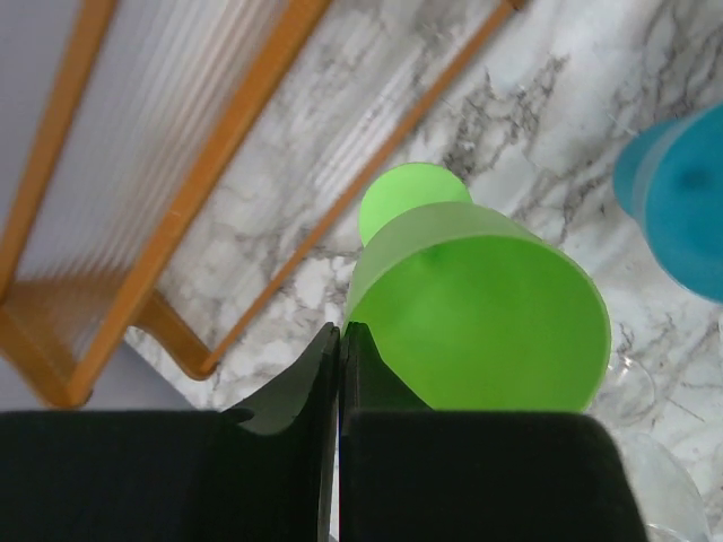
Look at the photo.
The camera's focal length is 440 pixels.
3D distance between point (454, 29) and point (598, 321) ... 292 millimeters
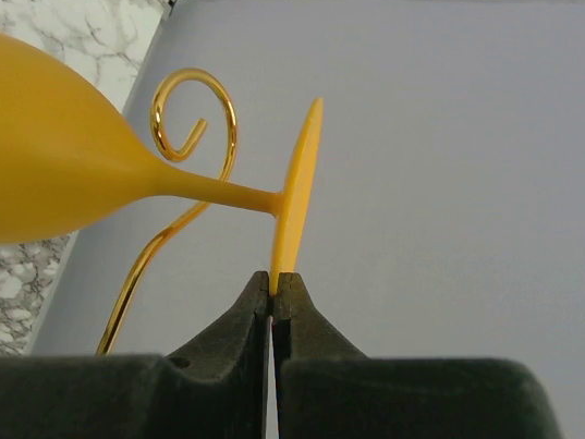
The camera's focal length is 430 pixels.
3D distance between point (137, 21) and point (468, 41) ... 354 millimeters
